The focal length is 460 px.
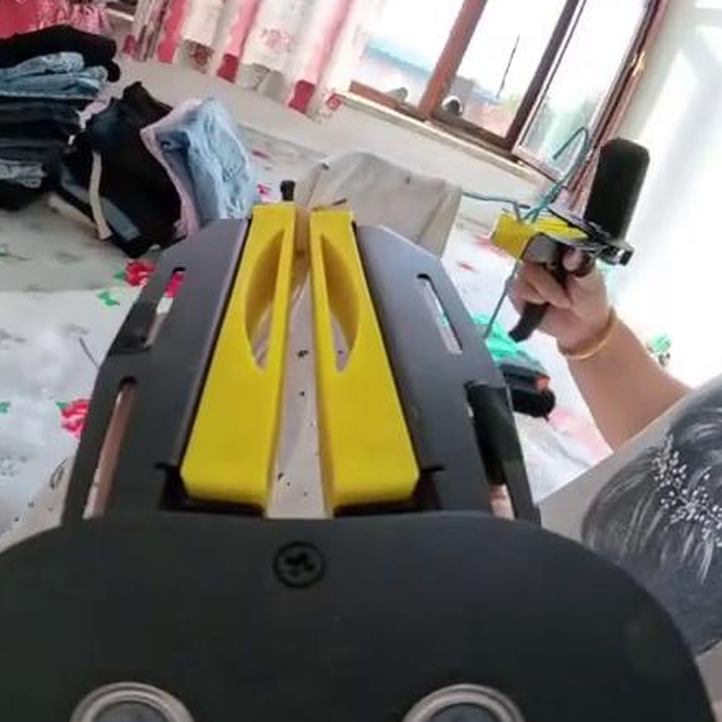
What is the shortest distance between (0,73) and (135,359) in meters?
1.147

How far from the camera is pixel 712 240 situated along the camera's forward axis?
1.905 metres

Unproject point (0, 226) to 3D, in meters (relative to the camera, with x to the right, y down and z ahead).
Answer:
(-0.878, -0.266, 0.878)

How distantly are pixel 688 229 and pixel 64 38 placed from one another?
2760 millimetres

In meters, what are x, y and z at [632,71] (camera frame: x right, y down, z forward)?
(1.593, -1.460, 1.996)

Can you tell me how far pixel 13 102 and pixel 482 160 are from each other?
253.2 centimetres

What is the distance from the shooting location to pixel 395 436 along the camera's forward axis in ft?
0.251

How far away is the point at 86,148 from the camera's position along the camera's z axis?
0.916 metres

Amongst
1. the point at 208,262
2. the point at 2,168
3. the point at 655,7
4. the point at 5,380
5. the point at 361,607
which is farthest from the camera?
the point at 655,7

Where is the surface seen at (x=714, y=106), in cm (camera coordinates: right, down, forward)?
(193.1, -113.5, 179.0)

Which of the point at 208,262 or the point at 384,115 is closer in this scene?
the point at 208,262

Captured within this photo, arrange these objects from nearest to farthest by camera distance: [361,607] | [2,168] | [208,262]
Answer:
[361,607] < [208,262] < [2,168]

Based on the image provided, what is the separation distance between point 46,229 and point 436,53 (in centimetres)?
247.3

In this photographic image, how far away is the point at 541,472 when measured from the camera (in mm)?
970

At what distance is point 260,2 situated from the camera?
181.3 cm

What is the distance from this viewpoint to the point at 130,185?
0.969 m

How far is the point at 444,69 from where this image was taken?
95.94 inches

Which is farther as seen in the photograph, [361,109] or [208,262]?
[361,109]

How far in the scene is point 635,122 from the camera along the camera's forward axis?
7.365 feet

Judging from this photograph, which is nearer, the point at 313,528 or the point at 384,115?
the point at 313,528

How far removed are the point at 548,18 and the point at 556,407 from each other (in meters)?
2.637

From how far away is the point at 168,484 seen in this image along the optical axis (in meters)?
0.068

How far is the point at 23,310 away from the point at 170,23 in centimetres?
188.3
